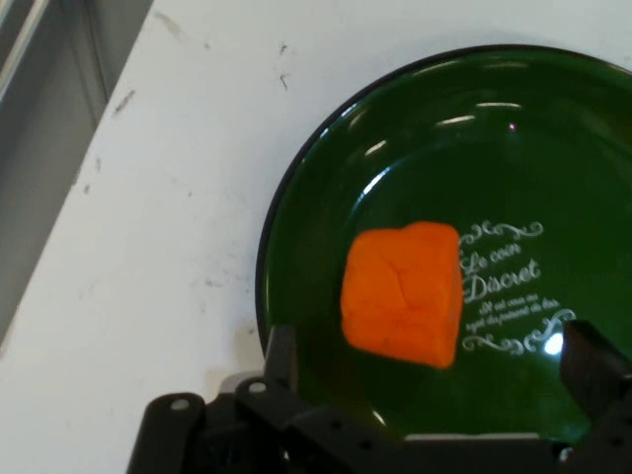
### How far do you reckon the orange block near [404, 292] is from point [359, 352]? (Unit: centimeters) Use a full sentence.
The vector from the orange block near [404, 292] to point [359, 352] has a length of 6.2 cm.

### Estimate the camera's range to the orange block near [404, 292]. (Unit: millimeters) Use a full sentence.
The camera sees the orange block near [404, 292] at a depth of 247 mm.

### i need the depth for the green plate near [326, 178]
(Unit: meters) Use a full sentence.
In this image, the depth of the green plate near [326, 178] is roughly 0.303 m.

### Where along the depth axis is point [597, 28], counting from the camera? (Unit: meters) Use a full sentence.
The distance between the lens and point [597, 28] is 0.312 m.

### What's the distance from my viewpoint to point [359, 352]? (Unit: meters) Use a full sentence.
Point [359, 352] is at a depth of 0.297 m.

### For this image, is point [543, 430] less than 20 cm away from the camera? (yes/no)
no

